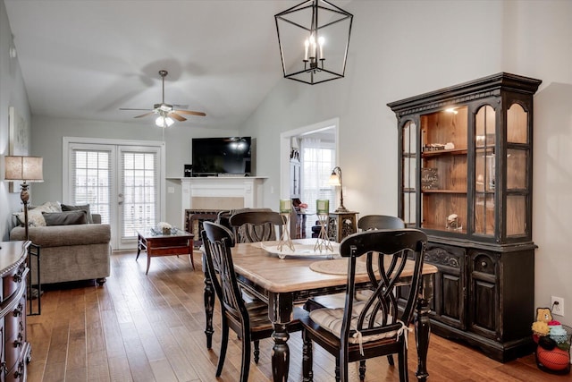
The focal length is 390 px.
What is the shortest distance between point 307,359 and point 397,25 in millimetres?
3339

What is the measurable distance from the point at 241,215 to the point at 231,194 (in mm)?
4266

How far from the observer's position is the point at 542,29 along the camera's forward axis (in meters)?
2.86

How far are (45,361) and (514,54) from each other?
4072 mm

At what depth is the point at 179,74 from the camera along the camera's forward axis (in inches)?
227

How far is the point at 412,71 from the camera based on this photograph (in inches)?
150

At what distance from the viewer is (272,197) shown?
6.73 m

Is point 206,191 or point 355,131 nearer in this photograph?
point 355,131

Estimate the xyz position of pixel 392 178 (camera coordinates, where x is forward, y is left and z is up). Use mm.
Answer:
(4043, -1097, 129)

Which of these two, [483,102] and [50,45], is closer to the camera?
[483,102]

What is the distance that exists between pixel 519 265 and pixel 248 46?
4143 millimetres

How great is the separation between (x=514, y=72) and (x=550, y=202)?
1.01 meters

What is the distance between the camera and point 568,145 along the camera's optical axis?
2.73 metres

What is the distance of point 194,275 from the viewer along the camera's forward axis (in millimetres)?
5320

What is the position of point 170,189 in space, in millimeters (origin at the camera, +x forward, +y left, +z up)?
(7781, 2288, 35)

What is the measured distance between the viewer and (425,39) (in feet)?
12.0

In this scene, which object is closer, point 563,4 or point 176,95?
point 563,4

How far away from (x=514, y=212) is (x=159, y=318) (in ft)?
10.2

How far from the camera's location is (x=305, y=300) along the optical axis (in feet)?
6.54

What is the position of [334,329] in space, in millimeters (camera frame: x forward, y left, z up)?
(1979, -245, -697)

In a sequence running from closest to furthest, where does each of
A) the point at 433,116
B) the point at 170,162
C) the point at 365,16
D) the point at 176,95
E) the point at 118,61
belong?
the point at 433,116, the point at 365,16, the point at 118,61, the point at 176,95, the point at 170,162

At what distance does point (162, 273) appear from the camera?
5.47 m

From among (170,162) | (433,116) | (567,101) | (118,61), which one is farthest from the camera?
(170,162)
